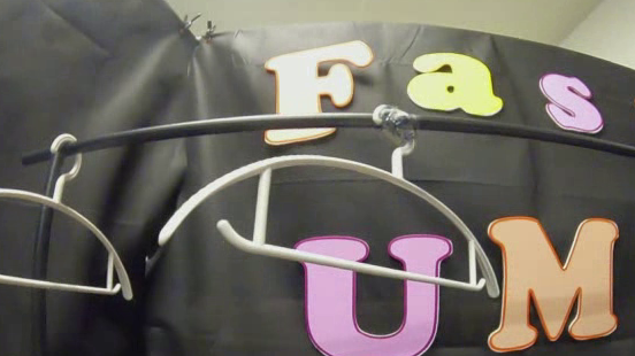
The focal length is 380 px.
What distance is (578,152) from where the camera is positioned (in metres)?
0.711

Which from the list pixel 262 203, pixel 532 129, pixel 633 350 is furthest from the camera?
pixel 633 350

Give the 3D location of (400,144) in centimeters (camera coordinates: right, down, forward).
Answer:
(8.1, -4.1, 35.9)

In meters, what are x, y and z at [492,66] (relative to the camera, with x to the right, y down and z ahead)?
(0.462, -0.383, 0.898)

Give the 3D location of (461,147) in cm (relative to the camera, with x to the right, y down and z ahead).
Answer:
(30.6, -8.8, 75.6)

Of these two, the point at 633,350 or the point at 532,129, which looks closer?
the point at 532,129

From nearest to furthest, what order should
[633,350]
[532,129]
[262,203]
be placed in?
[262,203], [532,129], [633,350]

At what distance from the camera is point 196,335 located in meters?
0.646

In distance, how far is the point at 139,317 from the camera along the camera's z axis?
2.099 ft

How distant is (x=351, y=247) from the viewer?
27.60 inches

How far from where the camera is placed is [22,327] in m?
0.333

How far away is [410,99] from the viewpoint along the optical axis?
85.2 centimetres

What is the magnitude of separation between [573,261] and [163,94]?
1.023 metres

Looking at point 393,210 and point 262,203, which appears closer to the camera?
point 262,203

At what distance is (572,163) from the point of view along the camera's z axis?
2.299 feet

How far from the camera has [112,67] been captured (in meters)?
0.651

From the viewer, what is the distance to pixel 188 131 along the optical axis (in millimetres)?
355

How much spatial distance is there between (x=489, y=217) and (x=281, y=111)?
541 mm

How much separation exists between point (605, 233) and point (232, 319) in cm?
82.5

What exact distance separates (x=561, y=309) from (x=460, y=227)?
16.78 inches

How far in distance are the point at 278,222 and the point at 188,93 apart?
52.9 cm

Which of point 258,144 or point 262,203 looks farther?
point 258,144

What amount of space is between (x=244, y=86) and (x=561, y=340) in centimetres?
101.7
